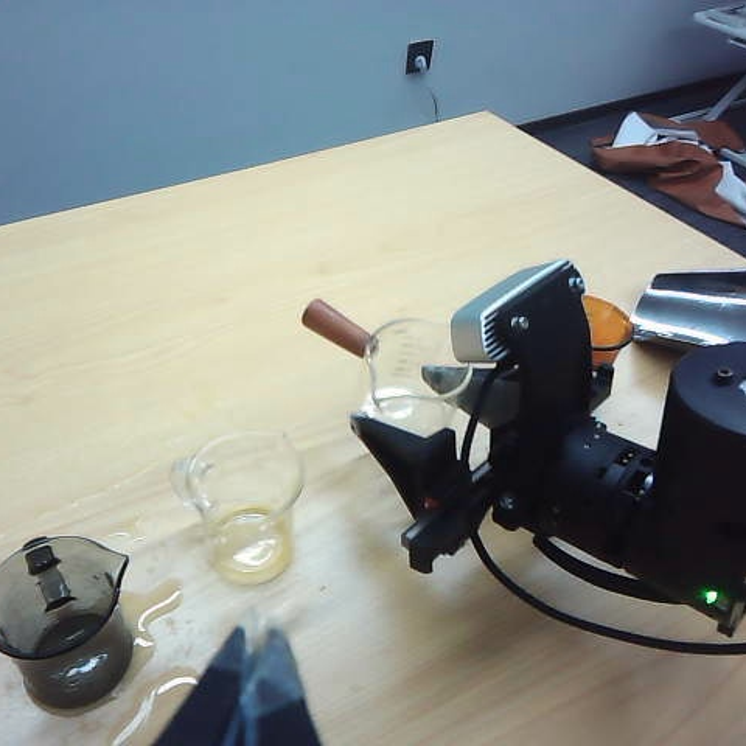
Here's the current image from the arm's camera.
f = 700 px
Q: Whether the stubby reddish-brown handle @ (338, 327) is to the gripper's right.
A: yes
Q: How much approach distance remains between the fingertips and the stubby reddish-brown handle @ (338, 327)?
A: about 12.1 inches
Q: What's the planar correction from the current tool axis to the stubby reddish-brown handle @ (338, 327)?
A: 0.6 inches right, 3.7 inches down
